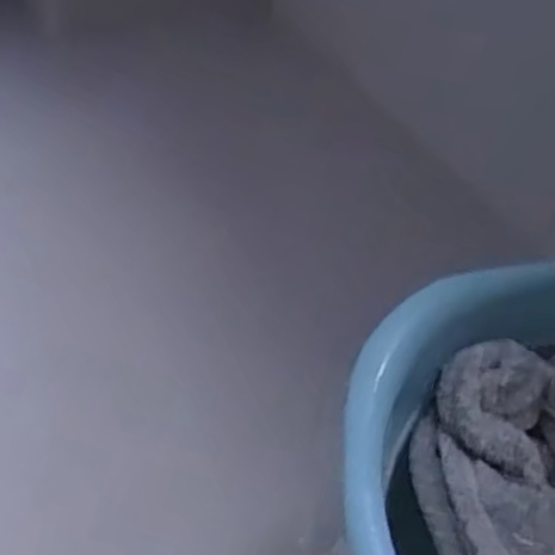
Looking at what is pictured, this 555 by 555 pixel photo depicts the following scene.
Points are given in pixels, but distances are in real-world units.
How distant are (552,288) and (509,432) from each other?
8.6 cm

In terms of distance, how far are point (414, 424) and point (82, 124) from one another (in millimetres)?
613

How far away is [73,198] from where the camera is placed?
3.104 feet

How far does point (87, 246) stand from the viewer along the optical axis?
3.185ft

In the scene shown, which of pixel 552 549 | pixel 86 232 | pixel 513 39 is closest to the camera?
pixel 552 549

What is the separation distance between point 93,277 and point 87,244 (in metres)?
0.04

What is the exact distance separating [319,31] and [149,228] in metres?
0.39

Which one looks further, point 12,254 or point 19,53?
point 12,254

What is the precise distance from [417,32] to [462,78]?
0.07m

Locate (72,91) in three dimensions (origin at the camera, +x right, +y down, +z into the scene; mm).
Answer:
(-221, -200, 880)

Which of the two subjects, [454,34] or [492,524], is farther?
[454,34]

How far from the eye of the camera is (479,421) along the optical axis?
0.40 meters

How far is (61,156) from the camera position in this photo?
92.9 centimetres

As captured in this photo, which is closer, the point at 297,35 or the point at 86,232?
the point at 297,35

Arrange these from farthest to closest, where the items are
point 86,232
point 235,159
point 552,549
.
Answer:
point 86,232 > point 235,159 > point 552,549

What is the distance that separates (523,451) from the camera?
1.265 feet

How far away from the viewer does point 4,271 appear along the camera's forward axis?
97.3 cm

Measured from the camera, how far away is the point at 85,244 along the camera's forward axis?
0.97 metres

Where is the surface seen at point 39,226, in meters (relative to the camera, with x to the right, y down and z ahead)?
(-0.283, -0.060, 0.960)

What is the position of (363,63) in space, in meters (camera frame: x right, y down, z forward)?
(0.072, -0.178, 0.678)

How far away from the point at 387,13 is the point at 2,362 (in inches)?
25.81

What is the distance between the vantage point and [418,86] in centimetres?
68.4

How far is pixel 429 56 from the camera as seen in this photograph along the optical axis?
0.64 metres
